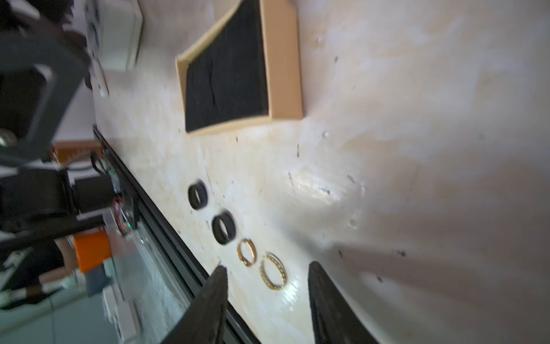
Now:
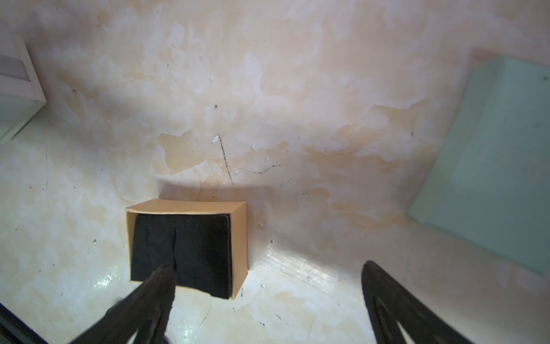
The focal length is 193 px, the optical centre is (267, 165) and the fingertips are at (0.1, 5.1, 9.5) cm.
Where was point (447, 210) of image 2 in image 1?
out of view
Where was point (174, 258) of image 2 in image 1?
[212, 92]
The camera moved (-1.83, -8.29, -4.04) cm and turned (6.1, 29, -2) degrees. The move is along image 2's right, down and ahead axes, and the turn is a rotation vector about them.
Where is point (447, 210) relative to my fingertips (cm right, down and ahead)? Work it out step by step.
Match in image 1: out of view, so can't triangulate
Depth by eye: about 9.2 cm
Right of the camera = (x - centre x) * depth / focal length = (447 - 267) * 9.2 / 193 = 8.6 cm
Down from the camera = (y - centre y) * depth / focal length = (210 - 165) * 9.2 / 193 = 2.1 cm
Offset = (right, down, depth) - fingertips = (8.6, 2.1, 9.2) - (0.1, 5.1, 9.5) = (8.5, -3.0, -0.3) cm
Between the fingers? no
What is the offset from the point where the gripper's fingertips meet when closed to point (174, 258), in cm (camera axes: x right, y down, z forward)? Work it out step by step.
Match in image 1: (212, 92)
Lens distortion: small
Without the rotation = (212, 92) rotated by (-6.1, -29, 2) degrees = (84, 90)
Shift in y = 90 - 258 = -168 px
Pixels from centre = 90 - 165 = -75 px
Depth = (focal length * move down - pixels from centre * move ahead) / shift = (193 * (-8.29) - (-75) * (-4.04)) / (-168) = (-1599.97 - 303) / (-168) = -1902.97 / (-168) = 11.3 cm
Right of the camera: about -5.5 cm
Down from the camera: about 5.1 cm
Offset = (right, down, depth) - fingertips = (-5.5, 5.1, 11.3) - (0.1, 5.1, 9.5) = (-5.6, 0.0, 1.8) cm
Between the fingers? no
